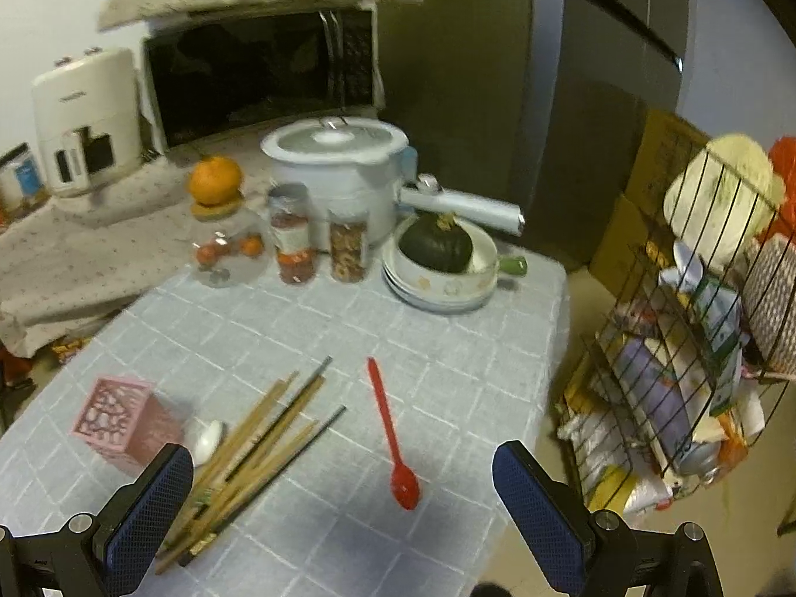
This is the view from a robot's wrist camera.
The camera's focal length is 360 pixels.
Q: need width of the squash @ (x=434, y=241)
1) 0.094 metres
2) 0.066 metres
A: 1)
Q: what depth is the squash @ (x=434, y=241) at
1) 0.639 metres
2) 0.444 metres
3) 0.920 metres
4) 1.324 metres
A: 2)
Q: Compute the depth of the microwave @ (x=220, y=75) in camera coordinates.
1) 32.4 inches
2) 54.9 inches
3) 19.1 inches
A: 3)
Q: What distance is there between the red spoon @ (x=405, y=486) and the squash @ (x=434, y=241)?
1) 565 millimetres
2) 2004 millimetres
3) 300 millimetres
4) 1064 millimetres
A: 3)
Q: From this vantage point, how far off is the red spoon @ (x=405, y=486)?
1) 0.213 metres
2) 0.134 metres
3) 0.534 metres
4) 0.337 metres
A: 4)
